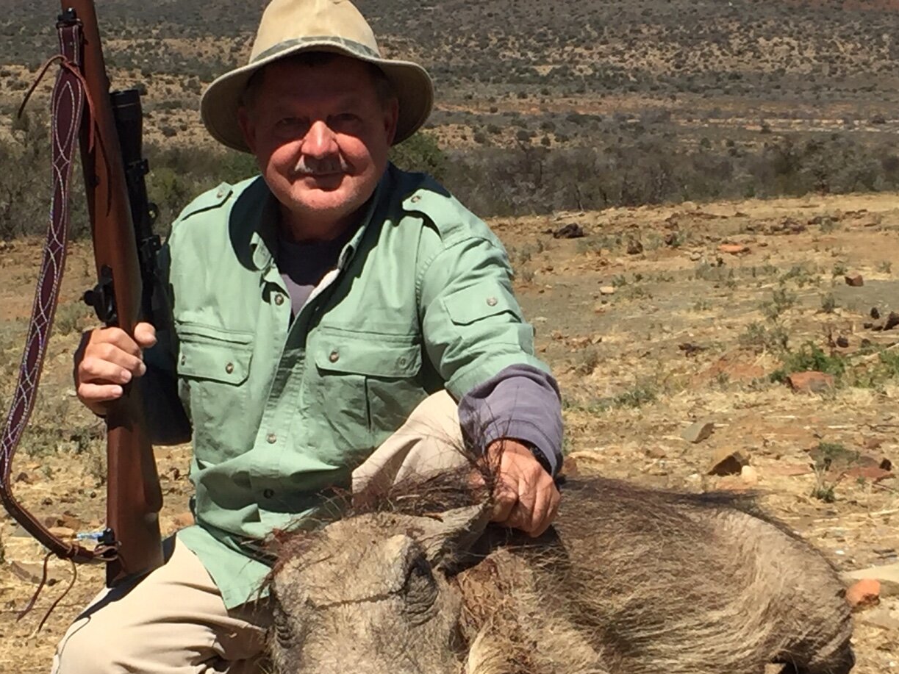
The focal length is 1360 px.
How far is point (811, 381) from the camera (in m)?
8.500
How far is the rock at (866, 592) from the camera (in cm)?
504.7
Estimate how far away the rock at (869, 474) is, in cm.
647.3
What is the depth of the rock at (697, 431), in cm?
753.3
